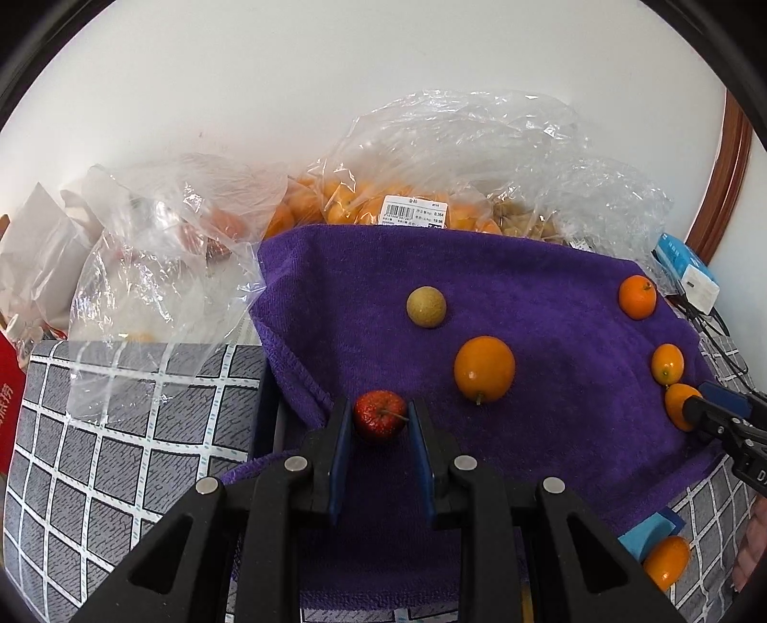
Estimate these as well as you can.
Q1. When the grey checked cloth @ column 168, row 448 is the comparison point, does the small greenish-brown fruit @ column 427, row 308 sit closer to the camera or farther from it?
A1. Farther.

Q2. I'm trying to figure out the layout here. Is the grey checked cloth @ column 168, row 448 on the left or the right of the small red fruit @ column 379, row 409 in the photo?
A2. Left.

Q3. If the robot picked up the small greenish-brown fruit @ column 427, row 308, would it need to carry it left or right to reach the grey checked cloth @ column 168, row 448?
A3. Left.

Q4. As the image shows it, is the purple towel @ column 581, row 416 left or right of the small greenish-brown fruit @ column 427, row 308?
A4. Right.

Q5. On the screen, which way vertically is the small greenish-brown fruit @ column 427, row 308 from the purple towel @ column 581, row 416? Up or down?
A5. Up.

